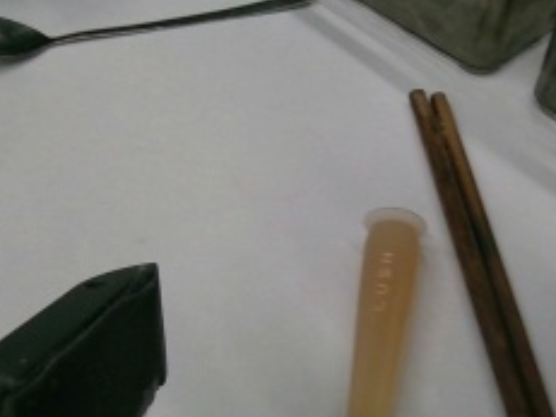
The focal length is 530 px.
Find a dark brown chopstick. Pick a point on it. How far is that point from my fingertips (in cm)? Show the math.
Where the fingertips would meet: pixel (399, 274), depth ≈ 11.2 cm
Dark brown chopstick: pixel (501, 326), depth ≈ 16.1 cm
Ahead = object depth − fingertip depth = 16.1 − 11.2 = 4.9 cm
Right of the fingertips ≈ 3.5 cm
Down from the fingertips ≈ 1.9 cm
Total distance = √(ahead² + right² + down²) = √(4.9² + 3.5² + 1.9²) = 6.3 cm
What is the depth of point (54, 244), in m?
0.190
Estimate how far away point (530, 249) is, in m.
0.179
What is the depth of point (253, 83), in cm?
23.4
